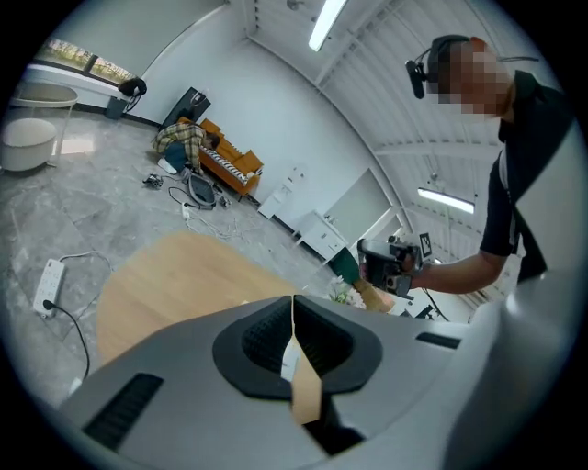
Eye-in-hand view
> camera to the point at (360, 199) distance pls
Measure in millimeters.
Its depth is about 3223 mm.
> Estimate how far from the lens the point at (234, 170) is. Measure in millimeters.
About 2011 mm from the camera.
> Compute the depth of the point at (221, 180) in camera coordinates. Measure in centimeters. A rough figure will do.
It's 222 cm away.
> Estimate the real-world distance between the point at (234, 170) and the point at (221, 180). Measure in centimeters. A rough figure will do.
approx 40 cm
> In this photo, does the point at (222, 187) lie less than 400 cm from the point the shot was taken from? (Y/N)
Y.
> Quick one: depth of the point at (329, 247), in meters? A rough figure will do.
Its depth is about 3.04 m.
